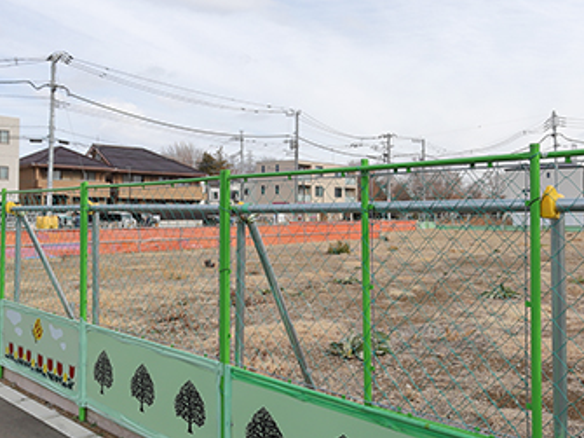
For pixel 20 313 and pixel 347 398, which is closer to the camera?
pixel 347 398

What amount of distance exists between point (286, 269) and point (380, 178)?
580 inches

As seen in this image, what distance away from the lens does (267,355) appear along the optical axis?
8.04 m

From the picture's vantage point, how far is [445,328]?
979cm

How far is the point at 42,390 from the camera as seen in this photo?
6.61m

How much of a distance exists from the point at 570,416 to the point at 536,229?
13.3 feet

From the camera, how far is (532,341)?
2.32m

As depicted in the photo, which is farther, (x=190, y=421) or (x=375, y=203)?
(x=190, y=421)

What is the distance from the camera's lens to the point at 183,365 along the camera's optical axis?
4438mm

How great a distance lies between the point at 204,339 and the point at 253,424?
5.34m

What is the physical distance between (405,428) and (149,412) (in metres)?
2.72

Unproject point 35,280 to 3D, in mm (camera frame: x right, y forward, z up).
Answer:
(-6753, 16005, -1652)

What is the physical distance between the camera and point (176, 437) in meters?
4.53

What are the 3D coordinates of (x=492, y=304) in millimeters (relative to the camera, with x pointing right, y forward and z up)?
(4417, 12157, -1882)

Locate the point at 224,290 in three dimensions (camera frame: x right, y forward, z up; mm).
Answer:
(-473, 4150, -515)

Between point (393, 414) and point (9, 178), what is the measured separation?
5436cm

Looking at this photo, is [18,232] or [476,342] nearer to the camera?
[18,232]

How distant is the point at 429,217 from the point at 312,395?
4.15 ft

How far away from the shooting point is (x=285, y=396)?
140 inches

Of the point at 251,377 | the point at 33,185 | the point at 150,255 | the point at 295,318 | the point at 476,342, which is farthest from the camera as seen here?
the point at 33,185

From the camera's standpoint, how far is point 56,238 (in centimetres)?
1753

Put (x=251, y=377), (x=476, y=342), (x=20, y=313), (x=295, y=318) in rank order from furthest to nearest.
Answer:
(x=295, y=318) > (x=476, y=342) > (x=20, y=313) > (x=251, y=377)

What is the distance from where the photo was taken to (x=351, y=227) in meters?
6.18
